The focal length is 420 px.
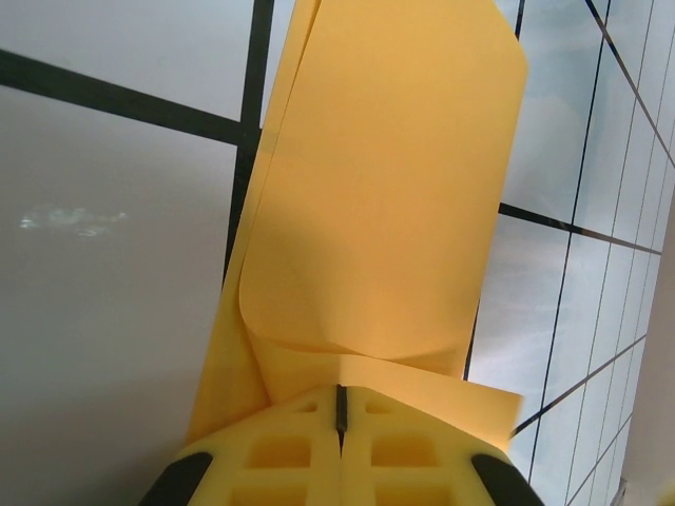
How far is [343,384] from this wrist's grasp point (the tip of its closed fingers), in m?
0.005

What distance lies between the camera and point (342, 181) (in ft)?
0.290

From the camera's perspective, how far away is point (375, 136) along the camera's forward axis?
0.309ft

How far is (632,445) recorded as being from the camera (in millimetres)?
565

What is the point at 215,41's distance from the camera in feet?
0.213

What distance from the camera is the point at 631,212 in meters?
0.327

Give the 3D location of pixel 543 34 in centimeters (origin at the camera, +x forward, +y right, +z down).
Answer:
(15.4, 7.8, -8.3)

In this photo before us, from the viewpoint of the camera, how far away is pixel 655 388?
1.790ft

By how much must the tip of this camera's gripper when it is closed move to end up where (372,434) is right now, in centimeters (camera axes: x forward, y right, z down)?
(-2.3, 0.5, -0.4)

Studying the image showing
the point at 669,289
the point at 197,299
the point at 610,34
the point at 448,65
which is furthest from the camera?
the point at 669,289

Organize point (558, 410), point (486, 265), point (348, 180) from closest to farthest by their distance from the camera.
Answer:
point (348, 180)
point (486, 265)
point (558, 410)

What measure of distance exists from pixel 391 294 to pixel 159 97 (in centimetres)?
6.9

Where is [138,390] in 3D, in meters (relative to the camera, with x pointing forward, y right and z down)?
(0.064, -0.030, 0.021)

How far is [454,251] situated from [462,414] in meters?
0.052

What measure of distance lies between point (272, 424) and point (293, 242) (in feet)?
0.110

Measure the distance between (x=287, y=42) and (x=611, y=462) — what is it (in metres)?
0.538

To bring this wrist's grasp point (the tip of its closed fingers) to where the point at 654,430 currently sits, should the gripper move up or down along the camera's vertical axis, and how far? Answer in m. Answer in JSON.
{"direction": "down", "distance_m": 0.198}

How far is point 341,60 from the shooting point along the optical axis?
84 mm

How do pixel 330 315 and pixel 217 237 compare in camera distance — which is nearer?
pixel 217 237

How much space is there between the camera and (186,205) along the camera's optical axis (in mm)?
65

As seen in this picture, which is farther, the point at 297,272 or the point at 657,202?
the point at 657,202

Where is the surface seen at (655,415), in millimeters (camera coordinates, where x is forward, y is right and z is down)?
(547, 424, 212)

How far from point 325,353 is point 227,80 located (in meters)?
0.057

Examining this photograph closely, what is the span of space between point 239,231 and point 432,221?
61mm

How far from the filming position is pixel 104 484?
62 mm

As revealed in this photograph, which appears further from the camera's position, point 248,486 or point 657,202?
point 657,202

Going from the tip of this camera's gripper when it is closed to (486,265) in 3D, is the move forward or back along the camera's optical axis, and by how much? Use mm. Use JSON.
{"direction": "forward", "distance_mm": 51}
